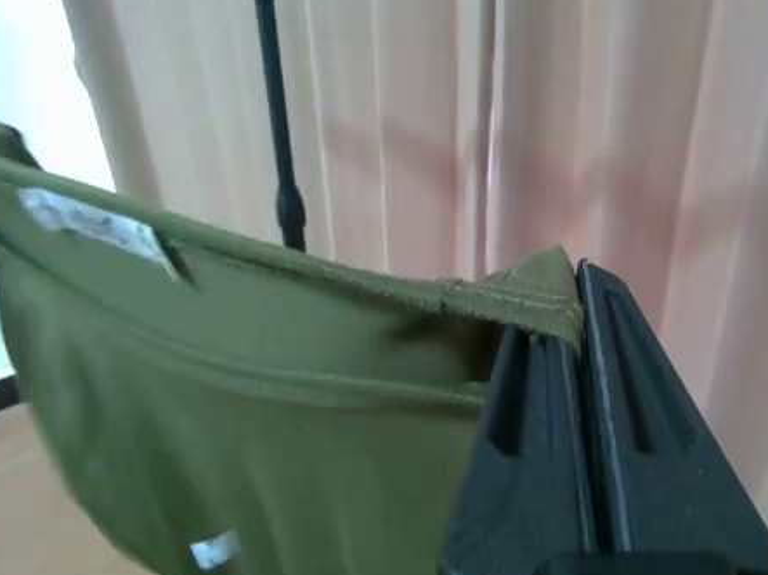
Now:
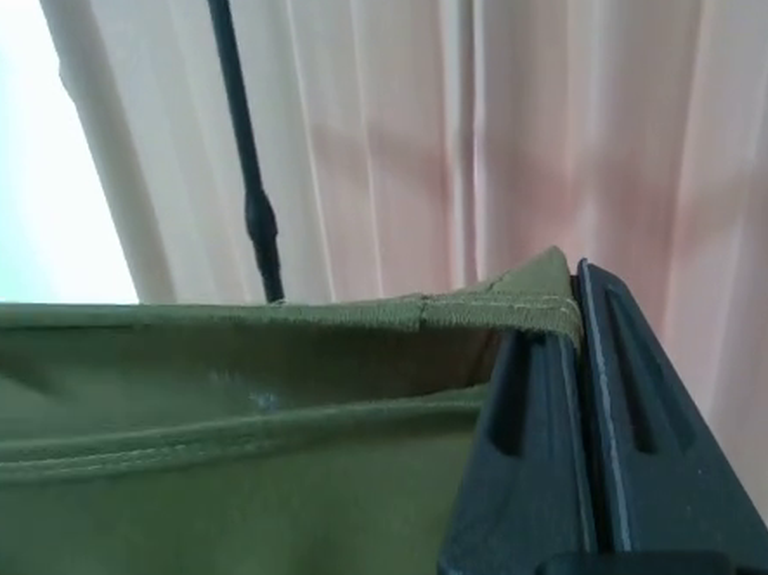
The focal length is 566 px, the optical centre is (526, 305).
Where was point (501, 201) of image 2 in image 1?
[513, 201]
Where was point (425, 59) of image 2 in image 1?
[446, 63]
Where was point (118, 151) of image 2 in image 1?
[129, 135]
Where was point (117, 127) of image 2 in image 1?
[129, 112]
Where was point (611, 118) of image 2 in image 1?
[621, 127]
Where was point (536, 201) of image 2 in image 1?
[546, 202]
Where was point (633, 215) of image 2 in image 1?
[638, 219]
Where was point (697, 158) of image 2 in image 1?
[700, 168]
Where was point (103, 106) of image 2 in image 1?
[117, 91]
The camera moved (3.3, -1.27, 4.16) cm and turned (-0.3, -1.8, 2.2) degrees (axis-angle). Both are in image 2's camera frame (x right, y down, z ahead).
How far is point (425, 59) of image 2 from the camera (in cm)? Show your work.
Same point in image 1: (446, 63)
Lens distortion: small
Without the rotation = (446, 63) rotated by (0.3, 1.8, -2.2) degrees = (455, 63)
Shift in x = 455 - 425 = 30 px
Pixels from centre = 455 - 526 = -71 px
Depth = (focal length * move right - pixels from centre * move ahead) / shift = (566 * 3.3 - (-71) * 4.16) / 30 = (1867.8 - (-295.36)) / 30 = 2163.16 / 30 = 72.1 cm
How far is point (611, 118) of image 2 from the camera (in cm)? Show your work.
Same point in image 1: (621, 127)
Lens distortion: small
Without the rotation = (621, 127) rotated by (0.3, 1.8, -2.2) degrees = (633, 119)
Shift in x = 633 - 611 = 22 px
Pixels from centre = 633 - 526 = 107 px
Depth = (focal length * move right - pixels from centre * move ahead) / shift = (566 * 3.3 - 107 * 4.16) / 22 = (1867.8 - 445.12) / 22 = 1422.68 / 22 = 64.7 cm
